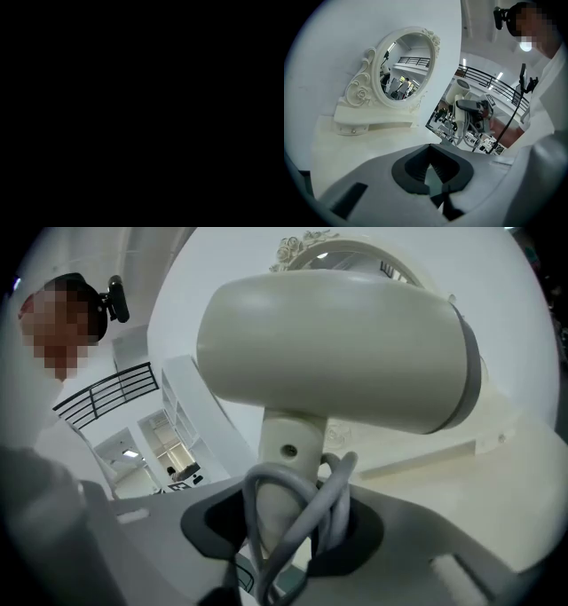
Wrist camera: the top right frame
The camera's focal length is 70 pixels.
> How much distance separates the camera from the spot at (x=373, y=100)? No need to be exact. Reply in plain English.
The spot at (x=373, y=100) has a depth from the camera of 36cm.
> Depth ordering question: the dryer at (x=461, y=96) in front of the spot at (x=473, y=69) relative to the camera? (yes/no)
Yes.
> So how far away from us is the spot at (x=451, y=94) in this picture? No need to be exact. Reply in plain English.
Seen from the camera, the spot at (x=451, y=94) lies at a depth of 24cm.
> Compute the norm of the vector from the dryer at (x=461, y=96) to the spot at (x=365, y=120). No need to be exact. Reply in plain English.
The spot at (x=365, y=120) lies at a distance from the dryer at (x=461, y=96) of about 46cm.
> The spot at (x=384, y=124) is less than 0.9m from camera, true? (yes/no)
Yes.
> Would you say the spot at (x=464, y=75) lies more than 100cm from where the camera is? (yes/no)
Yes.
